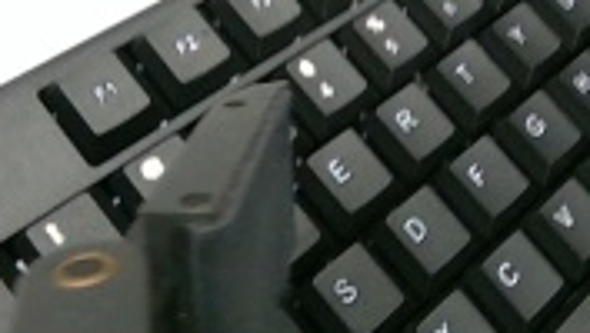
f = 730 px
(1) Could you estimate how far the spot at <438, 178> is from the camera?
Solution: 15.0 cm
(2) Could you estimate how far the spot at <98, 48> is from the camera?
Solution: 14.9 cm
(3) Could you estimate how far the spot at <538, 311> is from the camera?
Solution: 14.1 cm
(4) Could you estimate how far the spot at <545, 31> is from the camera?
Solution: 16.4 cm
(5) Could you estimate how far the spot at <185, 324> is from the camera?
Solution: 7.6 cm
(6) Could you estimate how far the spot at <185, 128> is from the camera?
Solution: 14.8 cm
